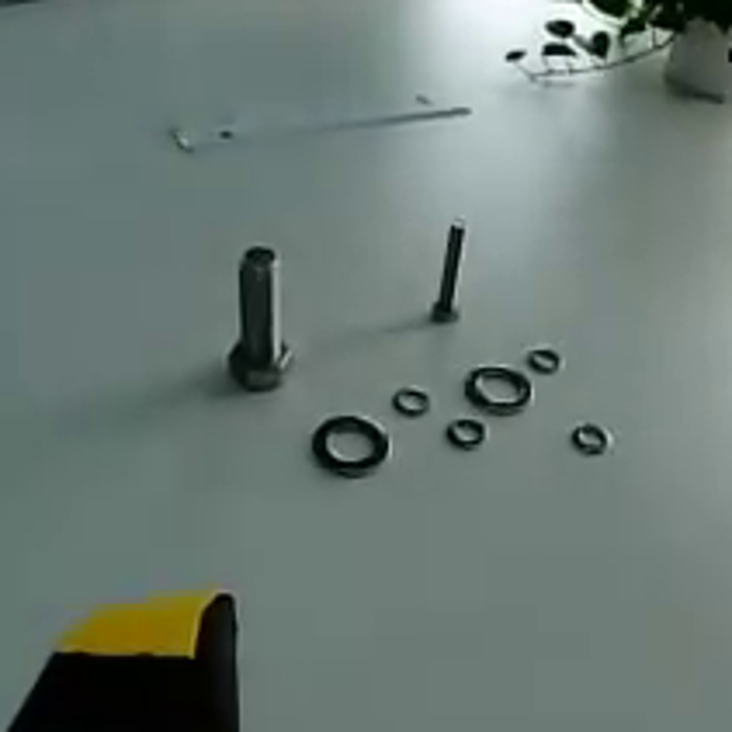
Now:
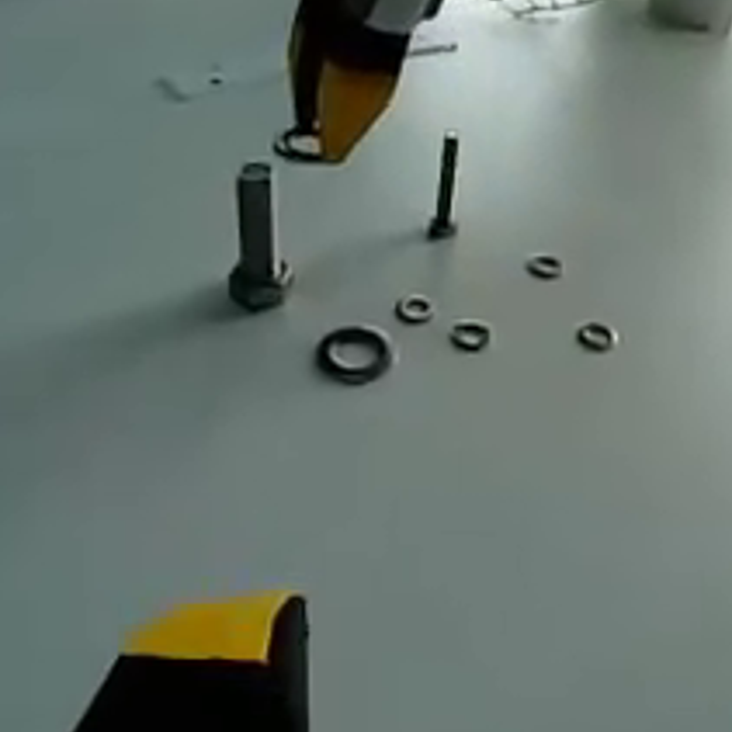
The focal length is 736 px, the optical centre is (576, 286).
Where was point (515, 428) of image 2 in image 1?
[506, 529]
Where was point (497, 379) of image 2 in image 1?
[492, 479]
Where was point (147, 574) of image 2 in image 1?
hidden
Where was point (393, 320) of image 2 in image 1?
[390, 411]
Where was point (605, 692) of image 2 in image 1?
out of view
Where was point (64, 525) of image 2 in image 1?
[56, 598]
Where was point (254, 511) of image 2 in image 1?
[245, 600]
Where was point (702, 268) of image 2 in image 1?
[702, 364]
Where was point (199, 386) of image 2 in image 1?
[194, 465]
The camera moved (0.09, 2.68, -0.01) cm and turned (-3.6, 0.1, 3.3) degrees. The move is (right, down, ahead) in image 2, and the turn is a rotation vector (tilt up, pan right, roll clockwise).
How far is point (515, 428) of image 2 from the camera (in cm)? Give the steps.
Match in image 1: (506, 529)
Lens distortion: too large to triangulate
Depth ≈ 31.1 cm
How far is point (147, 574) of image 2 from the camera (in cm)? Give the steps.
Match in image 1: hidden, so can't triangulate
Depth ≈ 21.2 cm
